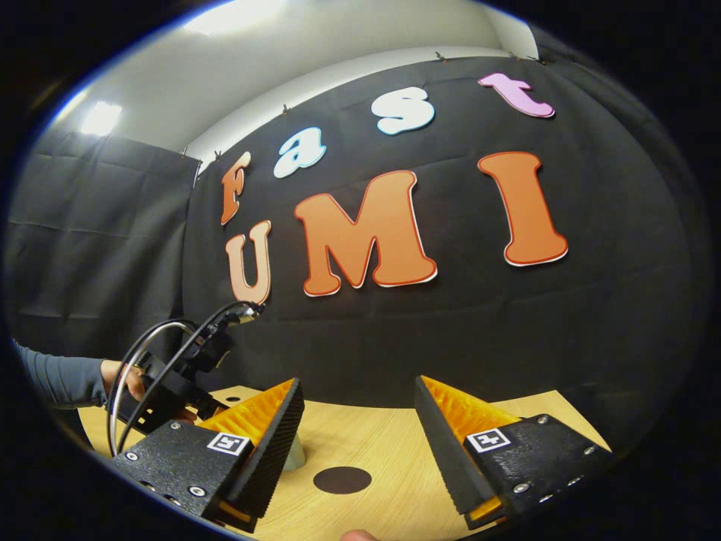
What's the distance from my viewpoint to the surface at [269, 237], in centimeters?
75.1 centimeters
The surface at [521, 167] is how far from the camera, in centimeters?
40.7 centimeters
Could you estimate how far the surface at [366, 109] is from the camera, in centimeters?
62.1 centimeters
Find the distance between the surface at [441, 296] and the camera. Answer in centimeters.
49.4 centimeters
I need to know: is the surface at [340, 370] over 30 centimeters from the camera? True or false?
true
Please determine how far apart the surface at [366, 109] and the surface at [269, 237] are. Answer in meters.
0.586 meters
